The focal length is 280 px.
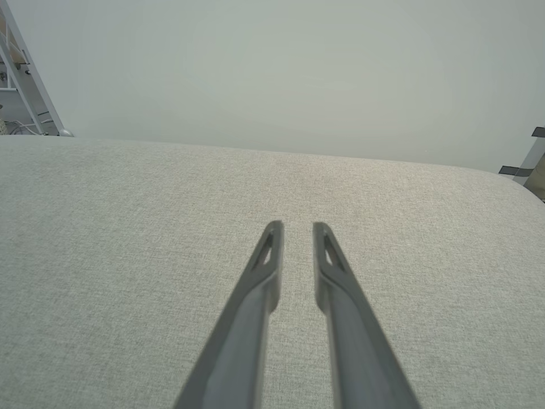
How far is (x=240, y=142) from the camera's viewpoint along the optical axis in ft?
2.280

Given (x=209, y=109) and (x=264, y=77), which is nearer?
(x=264, y=77)

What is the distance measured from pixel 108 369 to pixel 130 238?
12.7cm

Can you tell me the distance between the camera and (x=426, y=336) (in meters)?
0.215

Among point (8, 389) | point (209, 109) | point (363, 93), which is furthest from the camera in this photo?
point (209, 109)

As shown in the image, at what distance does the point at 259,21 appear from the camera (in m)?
0.518

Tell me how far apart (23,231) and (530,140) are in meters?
0.834

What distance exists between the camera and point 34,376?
19.9 centimetres

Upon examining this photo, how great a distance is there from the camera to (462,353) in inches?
8.09

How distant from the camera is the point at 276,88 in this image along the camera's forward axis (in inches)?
23.14

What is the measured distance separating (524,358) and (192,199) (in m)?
0.353

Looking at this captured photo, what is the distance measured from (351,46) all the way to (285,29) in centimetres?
12.6

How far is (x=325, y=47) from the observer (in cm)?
51.5

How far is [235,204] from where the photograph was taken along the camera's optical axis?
0.339 m

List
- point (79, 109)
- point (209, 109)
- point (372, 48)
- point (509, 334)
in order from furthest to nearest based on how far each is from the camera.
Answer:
point (79, 109) → point (209, 109) → point (372, 48) → point (509, 334)

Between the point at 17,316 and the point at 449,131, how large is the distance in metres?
0.702

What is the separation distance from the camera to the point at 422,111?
1.779 ft

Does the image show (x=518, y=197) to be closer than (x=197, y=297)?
No

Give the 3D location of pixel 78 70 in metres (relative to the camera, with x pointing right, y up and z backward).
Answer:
(-0.469, 0.325, -0.683)

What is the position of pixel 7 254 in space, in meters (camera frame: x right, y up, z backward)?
(-0.262, -0.049, -0.280)

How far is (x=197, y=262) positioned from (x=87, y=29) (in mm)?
651

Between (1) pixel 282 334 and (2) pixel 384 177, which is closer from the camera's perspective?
(1) pixel 282 334

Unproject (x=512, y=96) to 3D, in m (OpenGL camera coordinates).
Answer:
(0.449, 0.202, -0.483)
